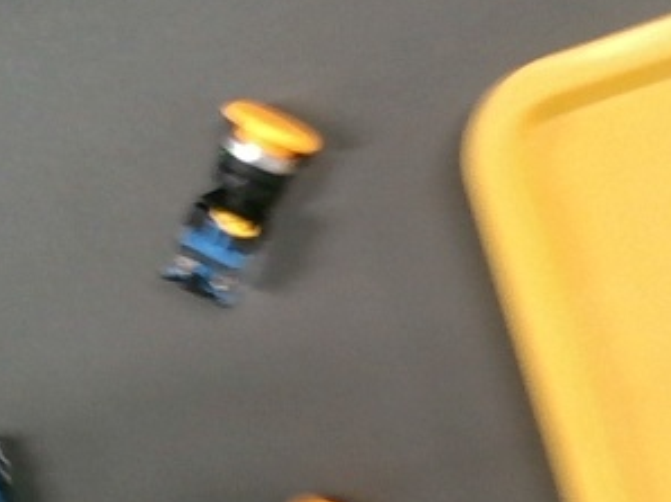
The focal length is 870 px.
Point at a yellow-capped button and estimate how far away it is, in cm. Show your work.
Location: (260, 124)
Edges: (223, 106), (316, 152)
Span in the image = √((316 − 223)² + (152 − 106)²) = 104 px
Physical span ≈ 4.0 cm
Distance = focal length × physical span ÷ span in the image = 870 × 4.0 ÷ 104 = 33.5 cm
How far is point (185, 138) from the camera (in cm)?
36.9
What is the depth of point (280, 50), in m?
0.36
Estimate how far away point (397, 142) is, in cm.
36.6
